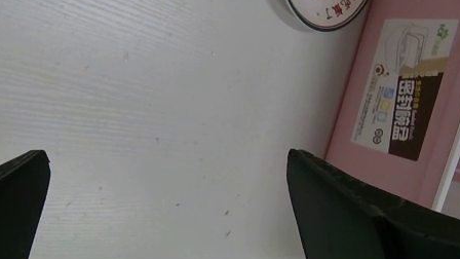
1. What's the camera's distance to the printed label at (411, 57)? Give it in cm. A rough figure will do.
43
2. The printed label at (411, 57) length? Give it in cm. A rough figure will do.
15
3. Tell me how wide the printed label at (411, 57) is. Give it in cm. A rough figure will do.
7
